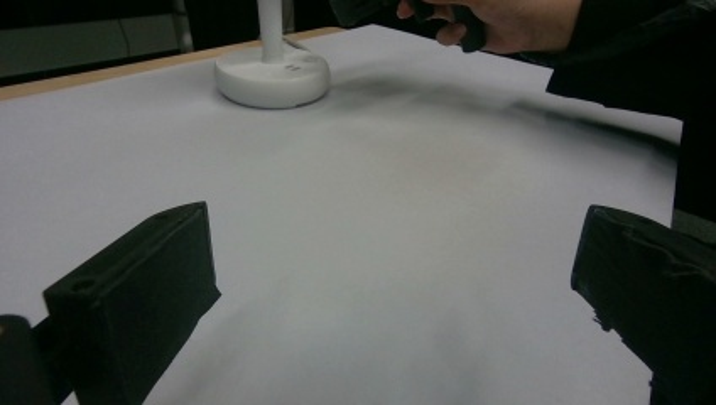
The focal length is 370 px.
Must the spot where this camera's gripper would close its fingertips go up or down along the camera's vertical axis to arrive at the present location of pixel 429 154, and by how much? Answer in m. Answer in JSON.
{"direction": "up", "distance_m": 0.048}

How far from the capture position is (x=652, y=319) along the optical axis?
0.219 ft

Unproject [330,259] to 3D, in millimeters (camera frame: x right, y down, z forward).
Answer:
(-16, 31, 205)

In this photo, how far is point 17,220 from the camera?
0.210m

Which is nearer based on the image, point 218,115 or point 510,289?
point 510,289

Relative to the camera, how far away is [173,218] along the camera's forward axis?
7.9cm

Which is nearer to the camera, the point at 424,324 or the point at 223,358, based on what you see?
the point at 223,358

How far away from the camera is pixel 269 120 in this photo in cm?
33.7

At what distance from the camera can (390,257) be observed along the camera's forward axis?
0.209m

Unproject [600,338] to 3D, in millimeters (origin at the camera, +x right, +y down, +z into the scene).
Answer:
(117, 66, 176)

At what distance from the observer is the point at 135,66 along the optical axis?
475mm

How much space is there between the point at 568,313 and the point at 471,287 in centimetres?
4.9

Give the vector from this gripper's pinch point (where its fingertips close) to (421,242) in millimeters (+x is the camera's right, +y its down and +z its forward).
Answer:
(28, 16, 108)

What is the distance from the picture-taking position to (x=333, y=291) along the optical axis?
187 millimetres

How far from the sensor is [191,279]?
80 millimetres

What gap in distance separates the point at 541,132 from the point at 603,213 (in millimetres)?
319

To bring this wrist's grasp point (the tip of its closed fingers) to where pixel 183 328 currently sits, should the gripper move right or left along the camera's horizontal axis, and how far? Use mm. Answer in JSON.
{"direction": "left", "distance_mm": 47}

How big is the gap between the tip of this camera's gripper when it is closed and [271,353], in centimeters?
8.7

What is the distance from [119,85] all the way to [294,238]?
301 millimetres

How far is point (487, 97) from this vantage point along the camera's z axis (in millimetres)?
427

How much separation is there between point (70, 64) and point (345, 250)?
6.161 feet

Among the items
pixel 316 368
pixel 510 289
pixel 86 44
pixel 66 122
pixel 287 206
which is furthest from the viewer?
pixel 86 44

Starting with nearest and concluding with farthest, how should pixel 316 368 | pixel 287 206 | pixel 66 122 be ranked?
pixel 316 368
pixel 287 206
pixel 66 122

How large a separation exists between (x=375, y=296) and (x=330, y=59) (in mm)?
396

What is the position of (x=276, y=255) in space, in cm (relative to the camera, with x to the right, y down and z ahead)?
(-4.6, 2.9, 20.3)

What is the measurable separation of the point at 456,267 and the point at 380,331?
63mm

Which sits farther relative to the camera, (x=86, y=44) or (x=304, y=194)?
(x=86, y=44)
